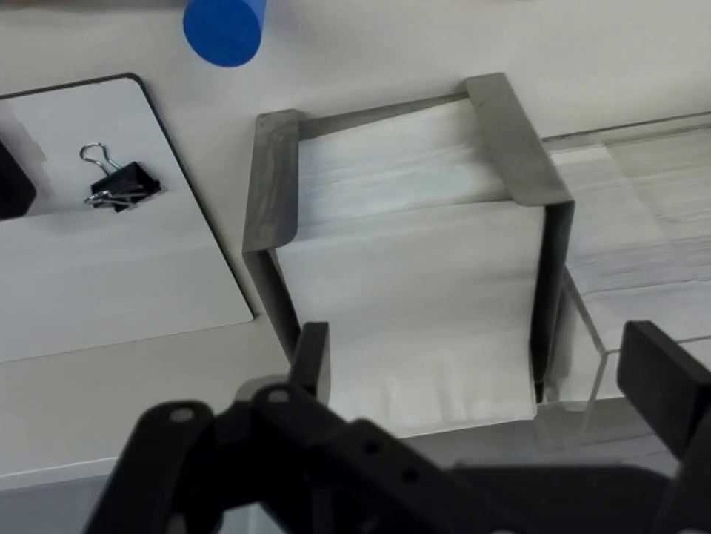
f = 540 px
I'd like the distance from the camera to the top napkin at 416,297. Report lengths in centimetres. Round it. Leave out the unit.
27
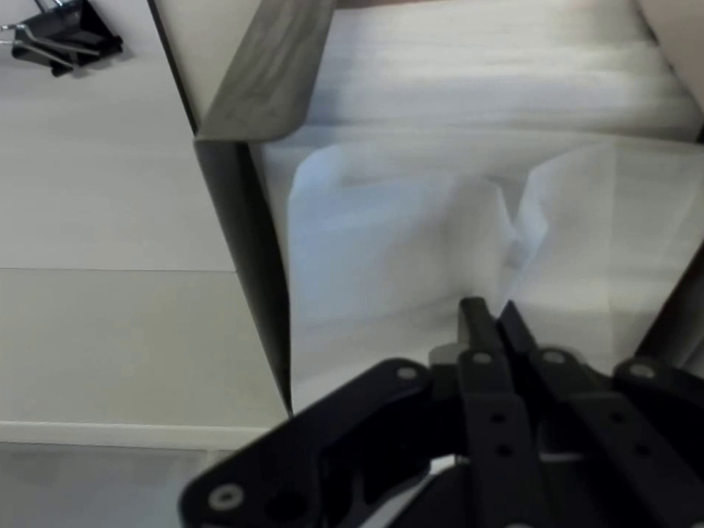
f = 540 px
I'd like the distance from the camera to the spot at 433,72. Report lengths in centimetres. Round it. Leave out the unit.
15
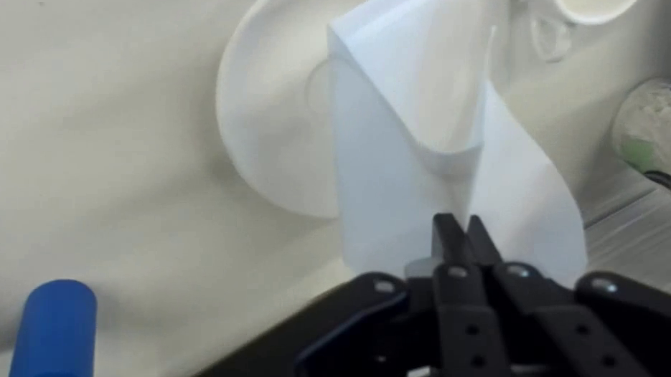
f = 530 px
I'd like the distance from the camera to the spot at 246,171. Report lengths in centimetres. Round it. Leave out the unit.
24
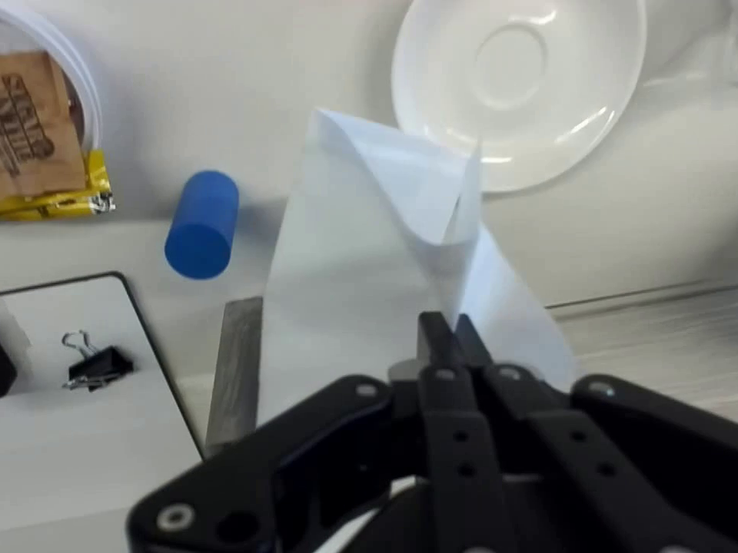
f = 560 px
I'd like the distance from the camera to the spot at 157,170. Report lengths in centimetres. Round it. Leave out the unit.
29
